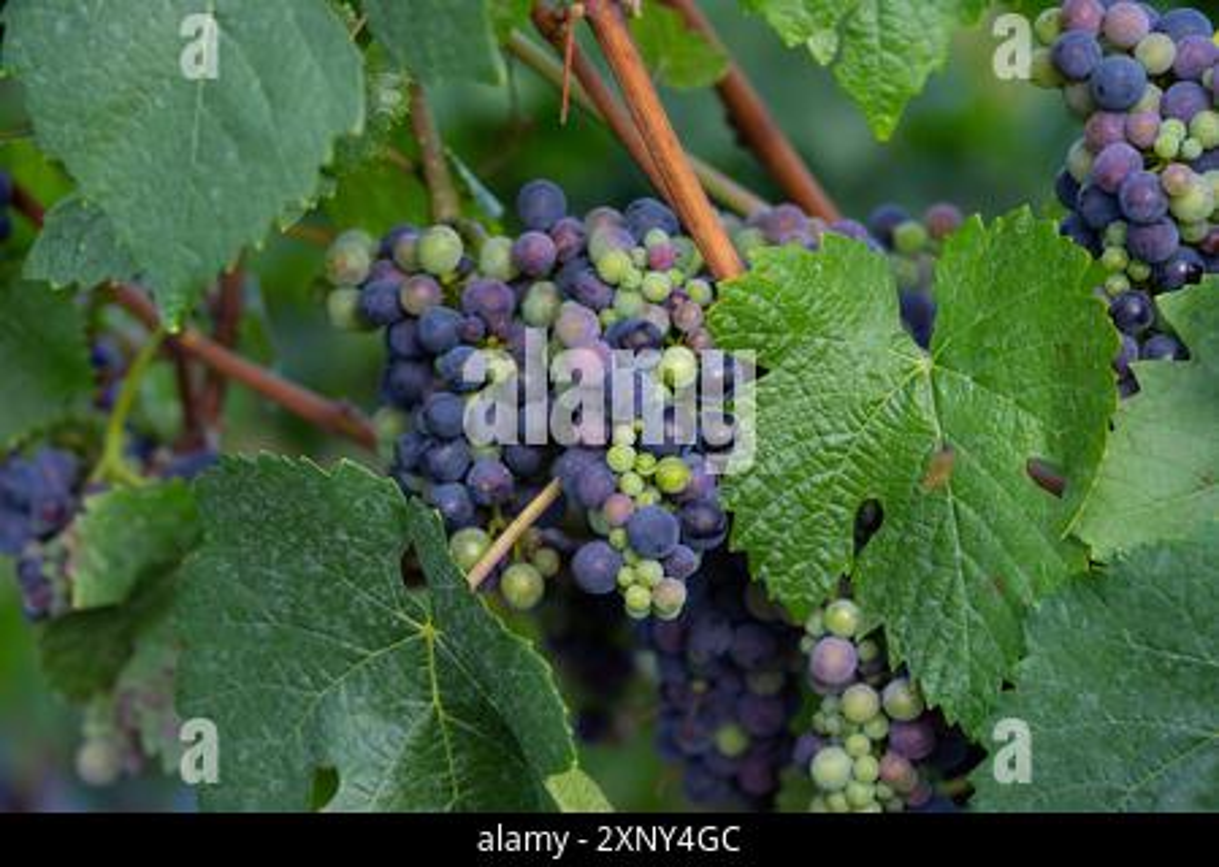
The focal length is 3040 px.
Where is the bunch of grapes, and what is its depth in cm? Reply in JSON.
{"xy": [486, 361], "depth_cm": 85.9}
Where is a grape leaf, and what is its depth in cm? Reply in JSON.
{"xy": [925, 440], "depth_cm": 84.7}
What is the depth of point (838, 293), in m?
0.844
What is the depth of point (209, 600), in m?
0.869
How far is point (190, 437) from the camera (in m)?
1.097
